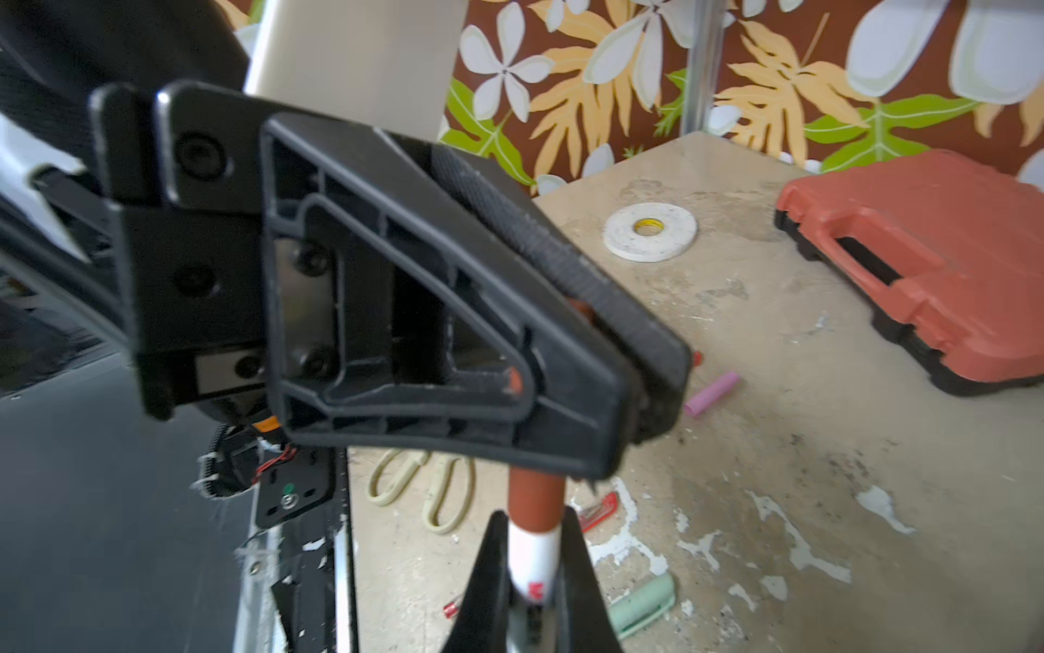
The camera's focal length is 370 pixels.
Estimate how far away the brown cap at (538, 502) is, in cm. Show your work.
Physical span ≈ 1.0 cm
Edge pixels: (507, 497), (563, 506)
Apparent span = √((563 - 507)² + (506 - 497)²) = 57 px
Distance from the camera = focal length × physical span / apparent span = 370 × 1.0 / 57 = 6.5 cm
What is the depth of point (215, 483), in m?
0.377
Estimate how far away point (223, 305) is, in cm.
7.9
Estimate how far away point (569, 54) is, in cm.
58.1
